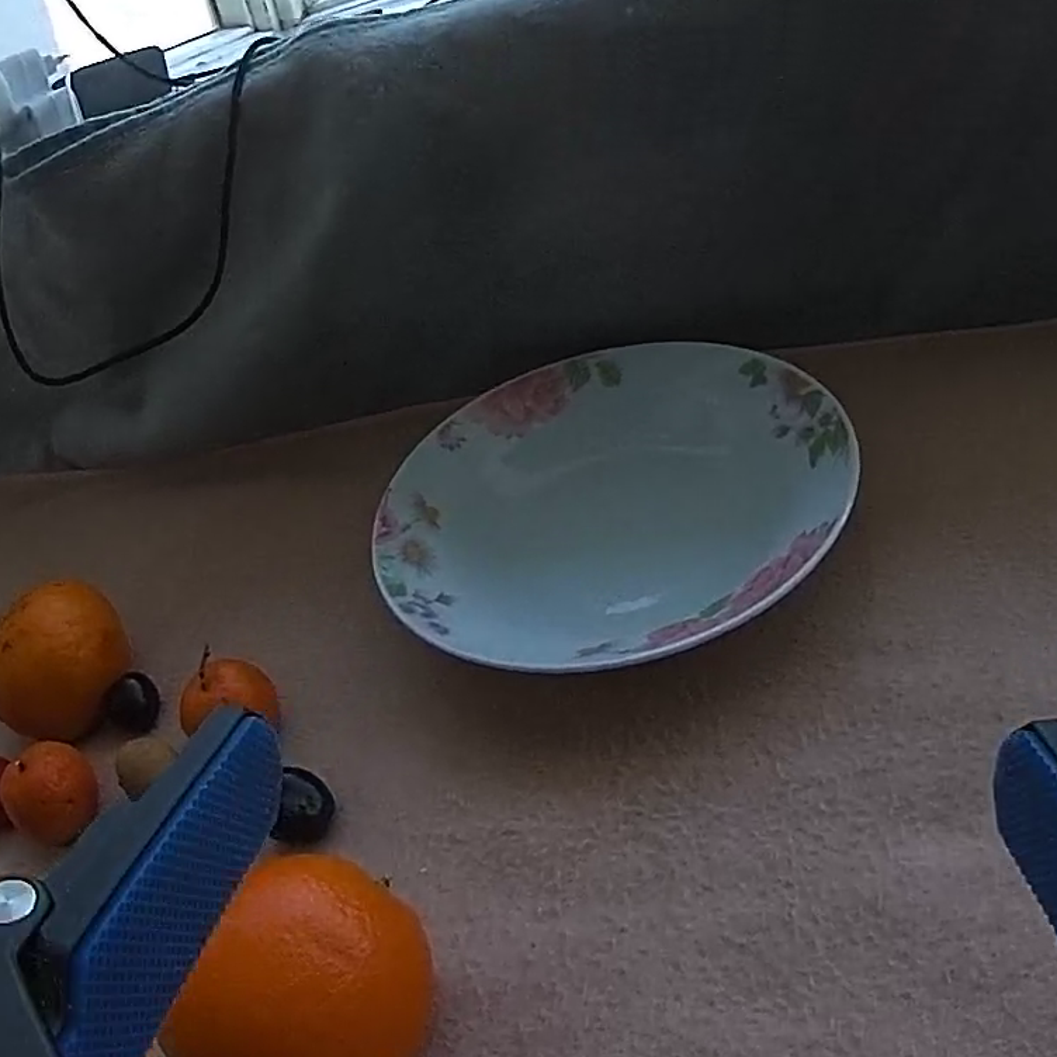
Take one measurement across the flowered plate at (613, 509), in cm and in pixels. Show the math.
Actual size ≈ 17.5 cm
Edge pixels: (373, 558), (858, 459)
Size in the image = √((858 − 373)² + (558 − 459)²) = 495 px
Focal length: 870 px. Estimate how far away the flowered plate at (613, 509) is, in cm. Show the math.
Depth = focal length × actual size / size in the image = 870 × 17.5 / 495 = 30.8 cm
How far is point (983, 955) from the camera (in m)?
0.174
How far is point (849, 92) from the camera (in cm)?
30.6
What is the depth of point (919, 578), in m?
0.280
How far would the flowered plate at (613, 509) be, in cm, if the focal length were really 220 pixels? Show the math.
Depth = focal length × actual size / size in the image = 220 × 17.5 / 495 = 7.8 cm
